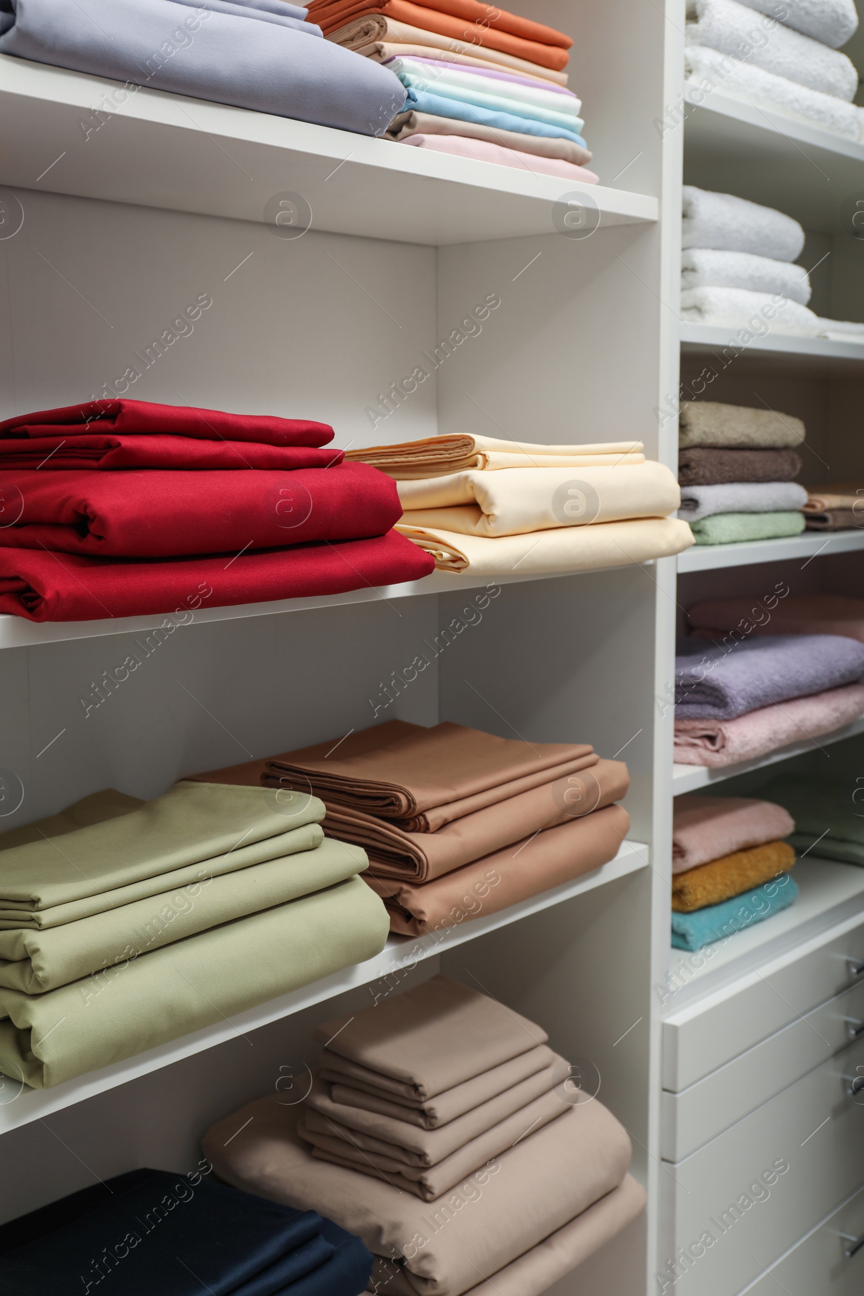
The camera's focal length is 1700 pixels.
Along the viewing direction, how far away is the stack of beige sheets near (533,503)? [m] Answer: Approximately 1.614 m.
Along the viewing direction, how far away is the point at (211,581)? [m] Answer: Approximately 1.370 m.
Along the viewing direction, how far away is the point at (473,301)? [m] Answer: Approximately 1.960 m.
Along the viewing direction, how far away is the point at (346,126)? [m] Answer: Approximately 1.466 m.
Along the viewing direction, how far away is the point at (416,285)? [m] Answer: Approximately 1.977 m.
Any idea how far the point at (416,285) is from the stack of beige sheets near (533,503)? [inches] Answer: That's roughly 18.7 in.
